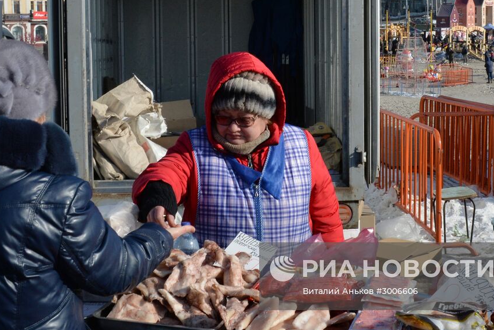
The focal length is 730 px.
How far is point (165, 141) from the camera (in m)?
7.250
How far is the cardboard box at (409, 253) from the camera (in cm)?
374.8
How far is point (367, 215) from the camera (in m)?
5.922
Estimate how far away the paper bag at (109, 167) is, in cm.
614.8
